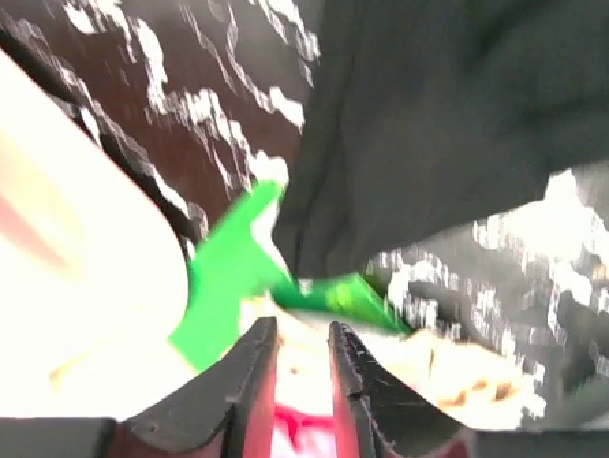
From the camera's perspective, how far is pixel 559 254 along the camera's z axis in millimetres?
370

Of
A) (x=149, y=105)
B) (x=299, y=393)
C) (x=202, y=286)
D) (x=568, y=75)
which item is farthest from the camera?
(x=202, y=286)

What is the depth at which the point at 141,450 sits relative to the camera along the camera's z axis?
4.0cm

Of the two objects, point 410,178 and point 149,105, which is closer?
point 410,178

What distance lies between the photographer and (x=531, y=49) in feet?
1.091

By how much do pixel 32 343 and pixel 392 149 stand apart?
0.928ft

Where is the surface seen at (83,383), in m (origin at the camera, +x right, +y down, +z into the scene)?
(-0.180, 0.126, 0.428)

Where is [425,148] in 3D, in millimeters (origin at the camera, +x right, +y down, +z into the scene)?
(86, -57, 382)

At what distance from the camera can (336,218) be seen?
0.403 metres

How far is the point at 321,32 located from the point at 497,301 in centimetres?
23.7

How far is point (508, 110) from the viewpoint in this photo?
1.154ft

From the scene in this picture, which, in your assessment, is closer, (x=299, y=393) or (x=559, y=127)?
(x=559, y=127)

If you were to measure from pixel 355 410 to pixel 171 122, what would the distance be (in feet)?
1.390

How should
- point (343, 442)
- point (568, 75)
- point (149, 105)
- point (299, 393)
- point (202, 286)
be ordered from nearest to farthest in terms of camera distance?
1. point (343, 442)
2. point (568, 75)
3. point (299, 393)
4. point (149, 105)
5. point (202, 286)

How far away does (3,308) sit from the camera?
13.48 inches

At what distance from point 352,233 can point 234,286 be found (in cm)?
15.2

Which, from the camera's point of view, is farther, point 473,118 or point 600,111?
point 473,118

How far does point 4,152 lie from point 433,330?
43.5 cm

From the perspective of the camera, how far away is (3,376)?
0.360 m

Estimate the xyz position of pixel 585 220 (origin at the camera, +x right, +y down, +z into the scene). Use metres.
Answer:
(0.189, -0.005, 0.356)

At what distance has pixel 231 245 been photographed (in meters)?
0.480

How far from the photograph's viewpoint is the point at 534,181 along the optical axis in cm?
36.0

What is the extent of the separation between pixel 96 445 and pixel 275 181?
412 mm
